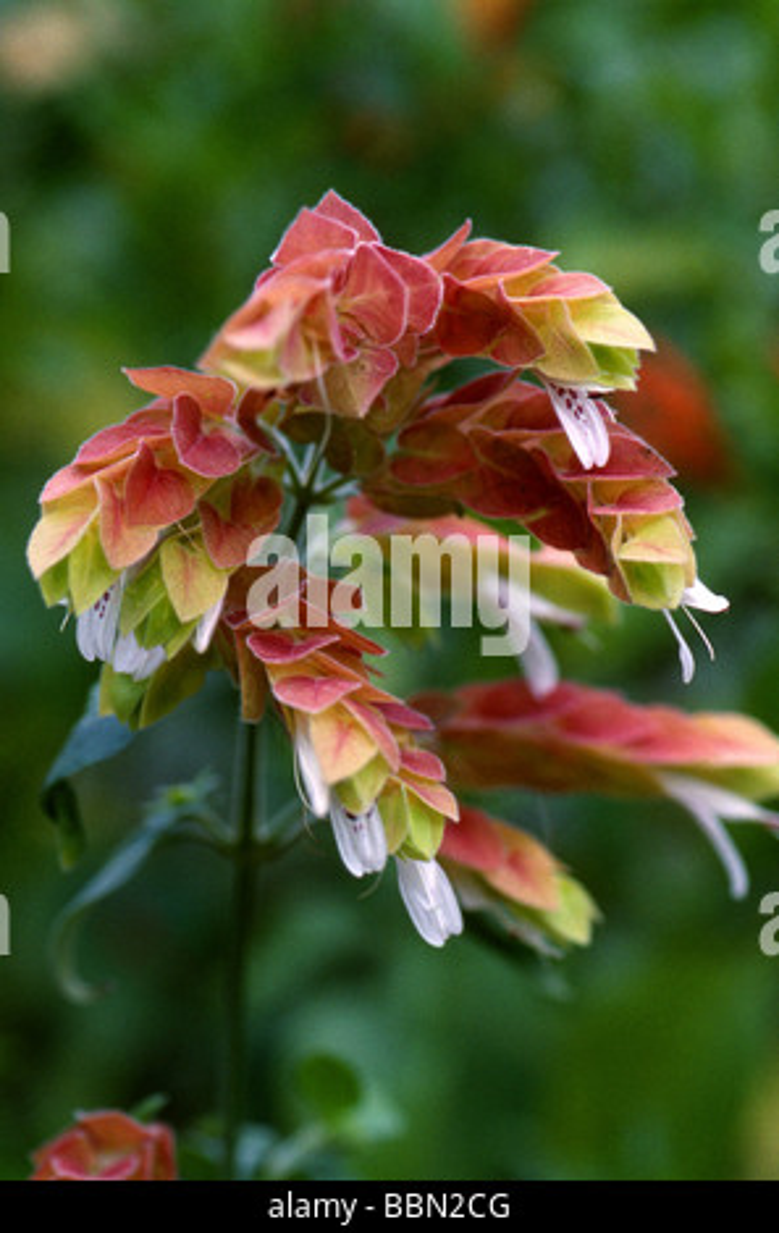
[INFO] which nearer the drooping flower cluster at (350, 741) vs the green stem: the drooping flower cluster
